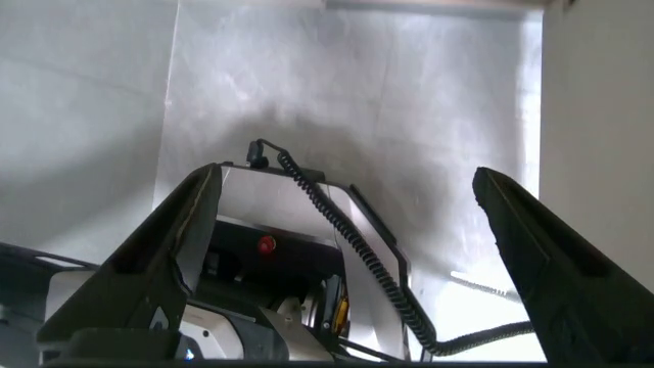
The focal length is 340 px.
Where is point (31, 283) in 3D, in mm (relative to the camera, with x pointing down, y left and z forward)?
(131, 384, 432)

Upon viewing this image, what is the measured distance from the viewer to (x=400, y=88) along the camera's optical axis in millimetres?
720

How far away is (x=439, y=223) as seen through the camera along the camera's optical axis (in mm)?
713

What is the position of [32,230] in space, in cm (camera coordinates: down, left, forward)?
(9.0, 55.8, 63.0)

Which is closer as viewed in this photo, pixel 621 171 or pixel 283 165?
pixel 621 171

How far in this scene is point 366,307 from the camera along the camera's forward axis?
52.3 cm

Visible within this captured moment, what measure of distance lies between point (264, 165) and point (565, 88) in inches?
18.04

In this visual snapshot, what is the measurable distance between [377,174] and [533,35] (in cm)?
40.6

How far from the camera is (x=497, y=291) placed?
2.277 ft

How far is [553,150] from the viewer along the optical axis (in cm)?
45.7

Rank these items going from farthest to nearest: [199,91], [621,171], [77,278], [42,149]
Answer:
[199,91], [42,149], [77,278], [621,171]

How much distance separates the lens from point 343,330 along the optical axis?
539 mm

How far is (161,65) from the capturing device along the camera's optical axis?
83.1 cm

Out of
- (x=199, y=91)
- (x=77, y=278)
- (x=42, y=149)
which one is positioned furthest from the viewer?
(x=199, y=91)

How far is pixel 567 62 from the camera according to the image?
1.349 ft

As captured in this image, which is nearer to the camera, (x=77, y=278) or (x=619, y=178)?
(x=619, y=178)

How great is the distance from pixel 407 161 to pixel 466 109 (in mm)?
158

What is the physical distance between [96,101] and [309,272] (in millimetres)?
573

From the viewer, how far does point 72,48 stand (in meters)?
0.625

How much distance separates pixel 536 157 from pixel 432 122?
212mm

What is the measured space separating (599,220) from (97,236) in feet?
3.011

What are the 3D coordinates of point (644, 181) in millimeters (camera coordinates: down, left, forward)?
(-1, -258, 268)
